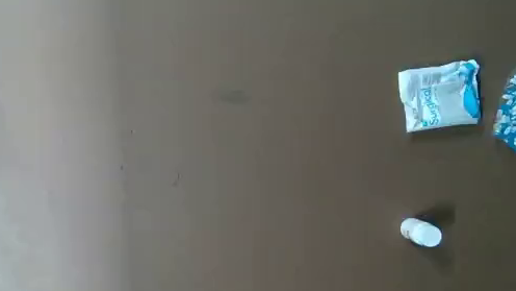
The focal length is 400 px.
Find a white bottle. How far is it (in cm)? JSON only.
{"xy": [422, 233], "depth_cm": 56.5}
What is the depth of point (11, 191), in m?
0.611
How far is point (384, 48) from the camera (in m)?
0.584
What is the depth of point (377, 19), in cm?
58.0
